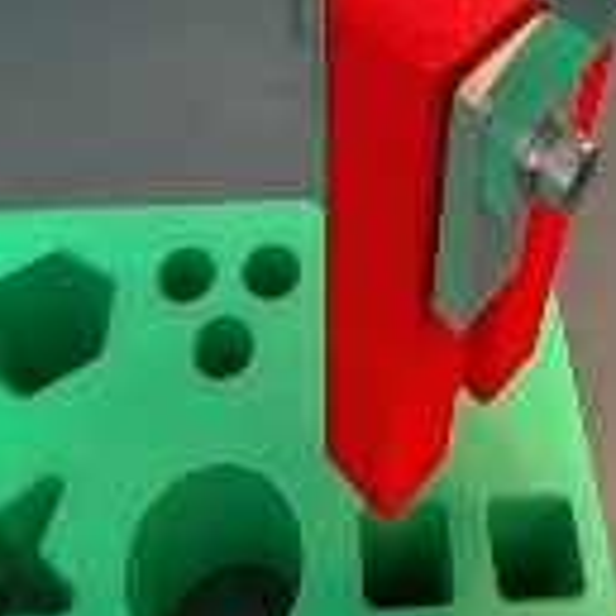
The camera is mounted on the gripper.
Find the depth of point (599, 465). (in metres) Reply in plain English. Point (599, 465) has a depth from the camera of 0.287 metres.
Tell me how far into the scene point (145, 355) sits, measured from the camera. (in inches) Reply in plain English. The distance between the lens and point (145, 355) is 10.4 inches.
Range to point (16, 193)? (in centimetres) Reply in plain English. The camera is separated from point (16, 193) by 38.8 centimetres.
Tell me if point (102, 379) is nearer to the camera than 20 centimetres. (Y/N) N
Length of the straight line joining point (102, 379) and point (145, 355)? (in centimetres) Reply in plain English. The vector from point (102, 379) to point (145, 355) has a length of 1.5 centimetres.
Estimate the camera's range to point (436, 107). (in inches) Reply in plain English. From where the picture was taken, point (436, 107) is about 4.4 inches away.
